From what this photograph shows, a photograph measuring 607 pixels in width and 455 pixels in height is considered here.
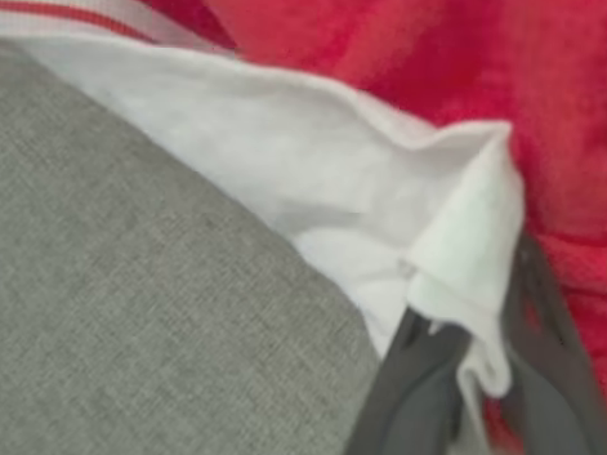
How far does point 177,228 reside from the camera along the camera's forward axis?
6.87 inches

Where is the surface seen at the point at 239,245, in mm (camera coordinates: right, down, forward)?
(-15, 4, 169)

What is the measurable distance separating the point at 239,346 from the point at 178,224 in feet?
0.117

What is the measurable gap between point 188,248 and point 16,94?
2.78 inches

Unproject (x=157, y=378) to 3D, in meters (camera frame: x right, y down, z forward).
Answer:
(-0.033, 0.036, 0.165)

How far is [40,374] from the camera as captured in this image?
174mm

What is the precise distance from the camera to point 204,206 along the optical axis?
174mm

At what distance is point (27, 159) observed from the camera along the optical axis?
0.192m

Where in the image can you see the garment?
(380, 183)

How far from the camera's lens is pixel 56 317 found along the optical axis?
0.177 meters

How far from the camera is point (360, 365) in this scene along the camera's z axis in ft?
0.499

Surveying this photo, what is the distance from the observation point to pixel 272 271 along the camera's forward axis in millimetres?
164

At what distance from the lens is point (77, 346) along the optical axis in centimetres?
17.3
